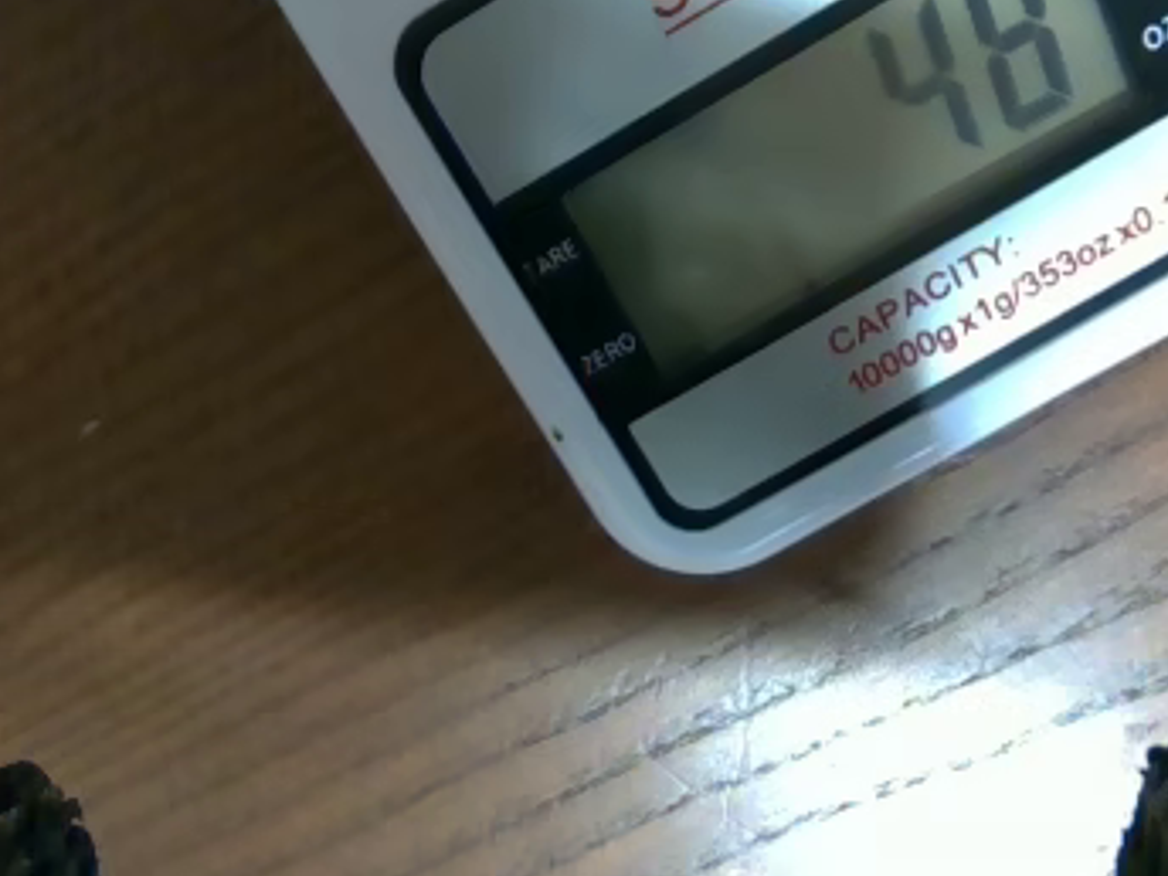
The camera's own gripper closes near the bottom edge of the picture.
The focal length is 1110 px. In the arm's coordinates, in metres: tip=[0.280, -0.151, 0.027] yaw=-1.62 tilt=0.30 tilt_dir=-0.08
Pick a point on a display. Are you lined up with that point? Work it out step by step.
Display: at (962, 79)
Spot straight below the gripper: (594, 683)
Gap right in the picture ~ 0.034 m
Gap up in the picture ~ 0.067 m
Picture right, in the arm's axes = (cos(yaw), sin(yaw)) = (cos(-1.62), sin(-1.62)) = (-0.049, -0.999)
Picture up, in the arm's axes = (-sin(yaw), cos(yaw)) = (0.999, -0.049)
Move = gap right * picture right + gap up * picture up = 0.034 * (-0.049, -0.999) + 0.067 * (0.999, -0.049) = (0.065, -0.037) m
New position = tip + move = (0.280, -0.151) + (0.065, -0.037) = (0.345, -0.188) m
Length of the move = sqrt(0.065**2 + (-0.037)**2) = 0.075 m
Lined up (within 0.02 m)? 0.075 >= 0.02, so no
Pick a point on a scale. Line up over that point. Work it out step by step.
Scale: at (850, 120)
Spot straight below the gripper: (594, 683)
Gap right in the picture ~ 0.023 m
Gap up in the picture ~ 0.063 m
Picture right, in the arm's axes = (cos(yaw), sin(yaw)) = (cos(-1.62), sin(-1.62)) = (-0.049, -0.999)
Picture up, in the arm's axes = (-sin(yaw), cos(yaw)) = (0.999, -0.049)
Move = gap right * picture right + gap up * picture up = 0.023 * (-0.049, -0.999) + 0.063 * (0.999, -0.049) = (0.062, -0.026) m
New position = tip + move = (0.280, -0.151) + (0.062, -0.026) = (0.342, -0.177) m
Length of the move = sqrt(0.062**2 + (-0.026)**2) = 0.067 m
Lined up already (within 0.02 m)? 0.067 >= 0.02, so no
